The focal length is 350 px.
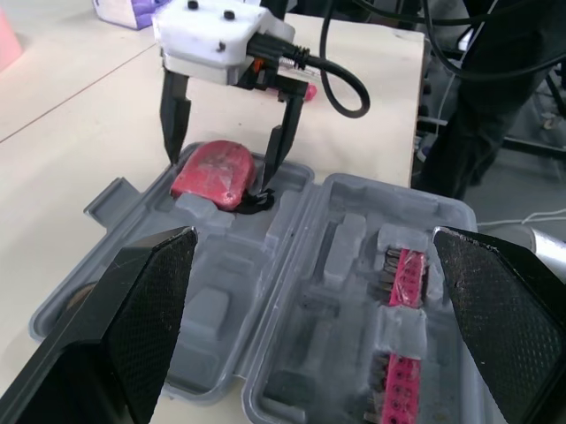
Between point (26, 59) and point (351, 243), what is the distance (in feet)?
1.659

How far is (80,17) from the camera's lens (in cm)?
58.9

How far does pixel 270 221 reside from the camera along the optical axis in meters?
0.273

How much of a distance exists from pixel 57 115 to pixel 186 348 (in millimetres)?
320

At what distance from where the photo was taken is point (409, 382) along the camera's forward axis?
18.5 centimetres

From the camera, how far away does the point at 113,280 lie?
0.213 feet

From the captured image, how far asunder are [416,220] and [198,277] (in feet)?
0.574

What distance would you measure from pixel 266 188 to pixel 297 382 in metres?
0.158

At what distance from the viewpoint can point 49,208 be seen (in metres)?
0.280

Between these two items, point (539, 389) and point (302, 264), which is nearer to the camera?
point (539, 389)

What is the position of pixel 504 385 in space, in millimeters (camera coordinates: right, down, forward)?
(45, 35, 69)

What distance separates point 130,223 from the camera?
0.836 ft

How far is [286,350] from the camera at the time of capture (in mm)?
199

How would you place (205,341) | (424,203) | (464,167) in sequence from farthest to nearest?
1. (464,167)
2. (424,203)
3. (205,341)

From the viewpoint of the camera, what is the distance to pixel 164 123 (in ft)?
0.876

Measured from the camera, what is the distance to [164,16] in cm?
17.9

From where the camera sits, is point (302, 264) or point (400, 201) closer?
point (302, 264)

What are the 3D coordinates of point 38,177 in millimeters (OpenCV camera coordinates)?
(-215, -28, 306)

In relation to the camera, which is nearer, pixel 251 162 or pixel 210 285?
pixel 210 285

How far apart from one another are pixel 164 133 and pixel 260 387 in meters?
0.194

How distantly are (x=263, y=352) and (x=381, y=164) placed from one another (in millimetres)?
223

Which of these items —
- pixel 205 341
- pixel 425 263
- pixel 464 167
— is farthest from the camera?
pixel 464 167

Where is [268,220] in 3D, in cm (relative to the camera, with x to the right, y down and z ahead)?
(-1.1, 0.8, 27.4)
